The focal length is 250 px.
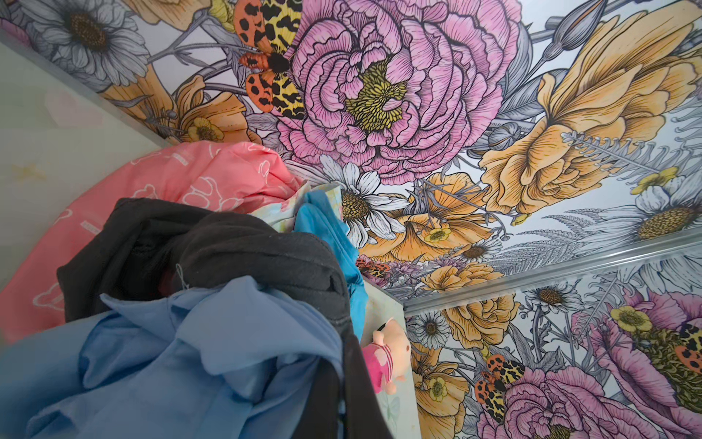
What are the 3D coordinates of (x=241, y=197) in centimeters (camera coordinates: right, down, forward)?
(-12.5, -1.7, 30.6)

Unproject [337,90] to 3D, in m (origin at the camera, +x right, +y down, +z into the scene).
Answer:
(-0.008, -0.166, 0.363)

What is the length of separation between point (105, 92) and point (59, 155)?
0.424 feet

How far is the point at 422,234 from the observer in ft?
2.03

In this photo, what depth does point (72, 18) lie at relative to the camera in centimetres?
29.7

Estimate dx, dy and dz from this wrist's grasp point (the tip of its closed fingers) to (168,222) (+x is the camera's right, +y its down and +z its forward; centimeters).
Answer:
(-17.1, -4.1, 15.0)

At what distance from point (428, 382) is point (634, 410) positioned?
45.7cm

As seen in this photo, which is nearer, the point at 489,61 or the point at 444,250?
the point at 489,61

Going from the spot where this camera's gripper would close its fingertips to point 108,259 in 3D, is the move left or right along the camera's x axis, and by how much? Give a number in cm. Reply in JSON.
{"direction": "left", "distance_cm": 20.0}

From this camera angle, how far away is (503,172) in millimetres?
476

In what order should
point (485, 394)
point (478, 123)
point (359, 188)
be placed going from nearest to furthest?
point (478, 123)
point (359, 188)
point (485, 394)

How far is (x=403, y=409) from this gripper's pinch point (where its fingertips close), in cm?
73.0

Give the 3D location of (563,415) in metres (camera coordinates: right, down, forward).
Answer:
(0.532, 0.458, 0.593)

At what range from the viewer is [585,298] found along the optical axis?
0.67 metres

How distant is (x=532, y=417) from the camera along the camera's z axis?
62.1 cm

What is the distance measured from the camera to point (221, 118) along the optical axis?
394mm

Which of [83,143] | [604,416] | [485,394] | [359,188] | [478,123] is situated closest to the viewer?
[83,143]

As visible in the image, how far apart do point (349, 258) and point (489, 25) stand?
0.34m

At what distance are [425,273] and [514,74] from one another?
0.55m

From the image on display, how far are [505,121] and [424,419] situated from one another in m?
0.82

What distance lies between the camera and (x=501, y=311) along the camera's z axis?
30.25 inches

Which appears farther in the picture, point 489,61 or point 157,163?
point 489,61

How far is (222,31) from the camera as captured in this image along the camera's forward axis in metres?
0.31

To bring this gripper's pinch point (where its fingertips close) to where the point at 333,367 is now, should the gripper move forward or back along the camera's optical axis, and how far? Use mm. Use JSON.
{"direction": "back", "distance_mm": 18}

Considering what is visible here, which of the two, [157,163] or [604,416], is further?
[604,416]

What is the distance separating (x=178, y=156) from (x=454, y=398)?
90.6cm

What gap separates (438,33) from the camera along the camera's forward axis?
0.31 metres
